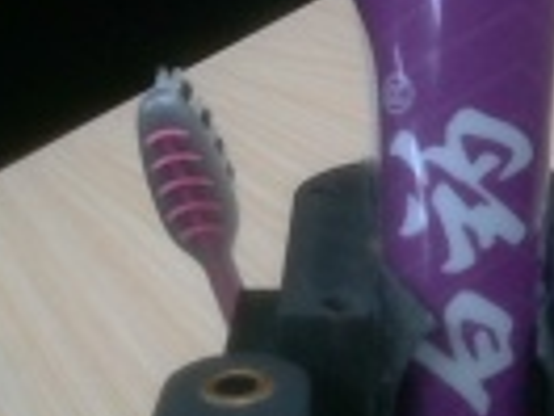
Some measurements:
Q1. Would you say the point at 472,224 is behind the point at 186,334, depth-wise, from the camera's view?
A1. no

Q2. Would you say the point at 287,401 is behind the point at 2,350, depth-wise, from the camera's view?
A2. no

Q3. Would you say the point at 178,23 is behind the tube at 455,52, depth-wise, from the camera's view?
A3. yes

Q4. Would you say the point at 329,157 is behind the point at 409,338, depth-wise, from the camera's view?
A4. yes

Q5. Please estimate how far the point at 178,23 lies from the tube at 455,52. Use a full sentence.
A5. The actual distance between the point at 178,23 and the tube at 455,52 is close to 635 millimeters.

